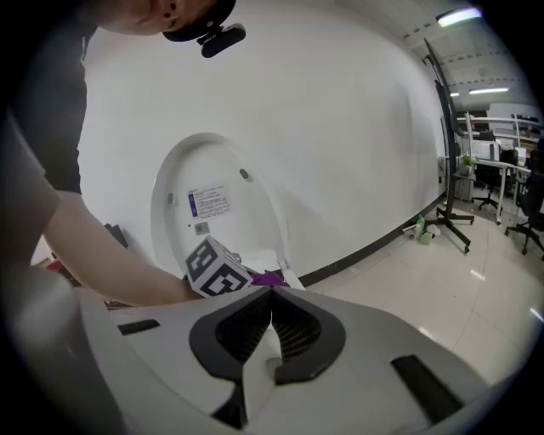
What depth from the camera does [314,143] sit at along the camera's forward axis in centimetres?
62.8

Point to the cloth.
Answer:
(268,278)

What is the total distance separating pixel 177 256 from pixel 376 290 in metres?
1.103

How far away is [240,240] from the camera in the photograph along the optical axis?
0.434 m

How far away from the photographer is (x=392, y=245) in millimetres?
939

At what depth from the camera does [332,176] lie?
2.277ft

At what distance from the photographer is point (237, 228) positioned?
0.430 m

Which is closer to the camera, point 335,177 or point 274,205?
point 274,205

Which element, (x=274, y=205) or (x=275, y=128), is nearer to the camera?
(x=274, y=205)

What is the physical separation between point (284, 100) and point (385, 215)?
3.686 ft

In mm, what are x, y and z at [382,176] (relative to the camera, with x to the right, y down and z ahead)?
(831, -310, 786)

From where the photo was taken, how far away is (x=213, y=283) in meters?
0.150

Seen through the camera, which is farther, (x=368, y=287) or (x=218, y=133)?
(x=368, y=287)

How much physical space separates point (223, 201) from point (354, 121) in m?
0.926

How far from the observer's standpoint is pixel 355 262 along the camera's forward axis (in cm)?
91.8

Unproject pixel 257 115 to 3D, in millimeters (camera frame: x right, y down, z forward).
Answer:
(-80, -500, 533)

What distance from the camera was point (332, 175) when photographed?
27.27 inches

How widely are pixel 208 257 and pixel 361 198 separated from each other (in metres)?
0.949
